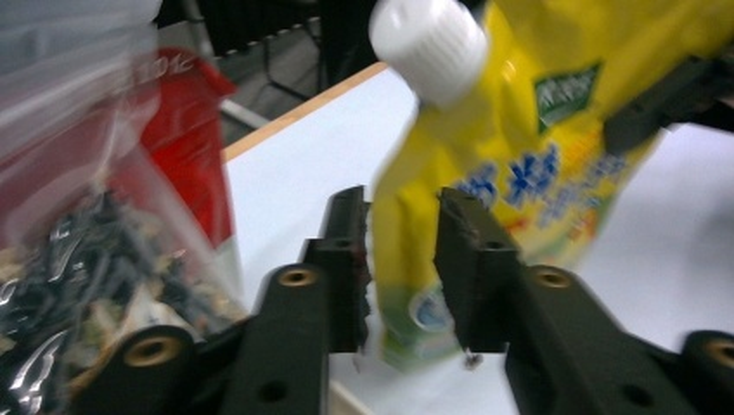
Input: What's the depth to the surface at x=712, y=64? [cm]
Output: 14
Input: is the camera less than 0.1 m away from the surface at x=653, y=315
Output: No.
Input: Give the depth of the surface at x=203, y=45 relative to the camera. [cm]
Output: 156
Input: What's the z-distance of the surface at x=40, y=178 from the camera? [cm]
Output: 8
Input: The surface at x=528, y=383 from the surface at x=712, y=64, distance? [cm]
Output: 15
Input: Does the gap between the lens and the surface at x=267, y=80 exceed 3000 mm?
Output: No.
